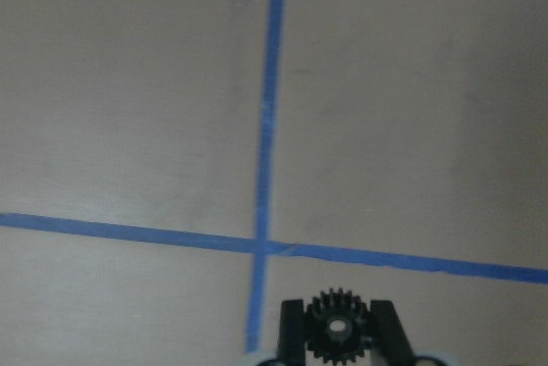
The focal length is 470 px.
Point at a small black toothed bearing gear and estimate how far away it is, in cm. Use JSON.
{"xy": [336, 319], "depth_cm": 14.4}
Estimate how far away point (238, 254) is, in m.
0.323
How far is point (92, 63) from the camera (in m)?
0.314
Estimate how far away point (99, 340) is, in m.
0.330
